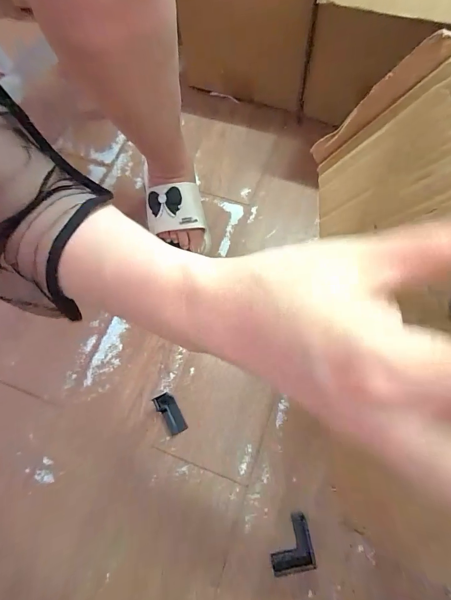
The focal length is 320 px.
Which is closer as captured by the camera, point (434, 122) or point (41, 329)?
point (434, 122)

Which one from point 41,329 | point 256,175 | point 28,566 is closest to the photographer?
point 28,566

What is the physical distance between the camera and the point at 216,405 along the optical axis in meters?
0.507

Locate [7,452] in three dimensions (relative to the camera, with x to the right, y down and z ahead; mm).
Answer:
(-328, 231, 487)

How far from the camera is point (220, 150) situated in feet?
2.230

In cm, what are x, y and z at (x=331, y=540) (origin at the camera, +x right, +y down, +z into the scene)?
(13.9, 31.7, 42.6)

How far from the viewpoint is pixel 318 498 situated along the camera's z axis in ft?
1.456

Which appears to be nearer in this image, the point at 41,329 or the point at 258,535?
the point at 258,535

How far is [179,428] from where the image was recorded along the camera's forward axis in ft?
1.592

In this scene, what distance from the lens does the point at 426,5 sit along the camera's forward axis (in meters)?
0.401

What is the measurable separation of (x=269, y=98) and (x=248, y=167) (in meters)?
0.140

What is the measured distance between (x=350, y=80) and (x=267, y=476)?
2.290 feet

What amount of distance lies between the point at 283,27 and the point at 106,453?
76.4 centimetres

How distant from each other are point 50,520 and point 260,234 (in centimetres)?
55.3

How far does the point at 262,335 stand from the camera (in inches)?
4.76

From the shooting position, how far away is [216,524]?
442mm

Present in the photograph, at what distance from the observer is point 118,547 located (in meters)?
0.441

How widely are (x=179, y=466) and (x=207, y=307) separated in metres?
0.418

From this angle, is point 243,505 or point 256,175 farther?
point 256,175

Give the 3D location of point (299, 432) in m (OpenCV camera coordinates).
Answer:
(0.110, 0.196, 0.477)

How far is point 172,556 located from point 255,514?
12.4 cm

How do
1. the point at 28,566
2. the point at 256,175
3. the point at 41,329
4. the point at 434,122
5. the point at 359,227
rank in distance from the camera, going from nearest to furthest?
the point at 434,122 → the point at 359,227 → the point at 28,566 → the point at 41,329 → the point at 256,175

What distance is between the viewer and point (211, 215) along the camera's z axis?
2.072 feet
